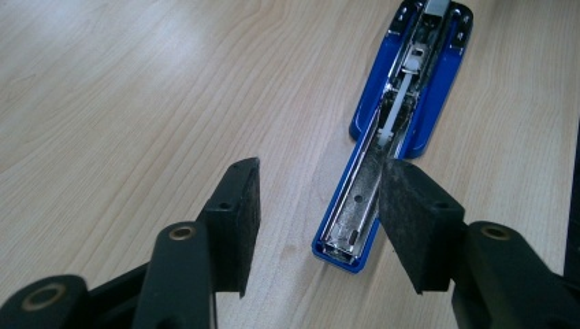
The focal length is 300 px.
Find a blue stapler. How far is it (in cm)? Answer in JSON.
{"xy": [419, 56], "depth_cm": 18.4}
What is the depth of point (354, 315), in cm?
15.5
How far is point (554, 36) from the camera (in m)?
0.21
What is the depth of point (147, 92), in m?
0.24
